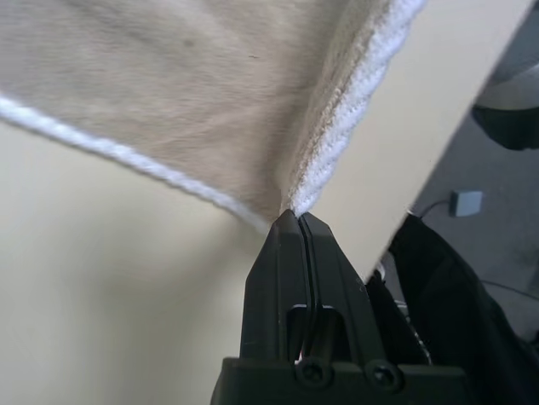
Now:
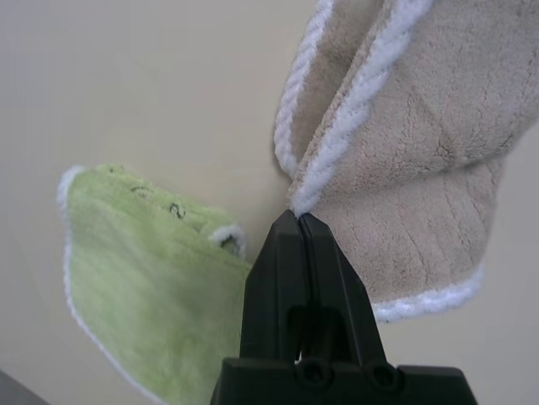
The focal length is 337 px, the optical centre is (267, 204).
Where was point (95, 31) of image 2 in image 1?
out of view
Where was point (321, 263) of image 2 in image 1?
on the gripper
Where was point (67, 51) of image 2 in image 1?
out of view
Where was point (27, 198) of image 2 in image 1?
out of view
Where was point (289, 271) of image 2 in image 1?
on the gripper
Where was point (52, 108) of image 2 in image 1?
out of view
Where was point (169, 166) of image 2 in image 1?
out of view
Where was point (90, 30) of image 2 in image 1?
out of view
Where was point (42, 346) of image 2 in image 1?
out of view
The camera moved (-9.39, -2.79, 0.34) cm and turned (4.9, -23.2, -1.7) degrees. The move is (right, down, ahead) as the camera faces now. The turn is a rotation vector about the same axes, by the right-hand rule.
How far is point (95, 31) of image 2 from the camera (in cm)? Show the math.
In image 1: out of view, so can't triangulate
Estimated depth ~ 22.3 cm
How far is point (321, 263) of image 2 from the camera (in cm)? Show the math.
In image 1: it moves with the camera, so can't triangulate
Estimated depth ~ 9.5 cm
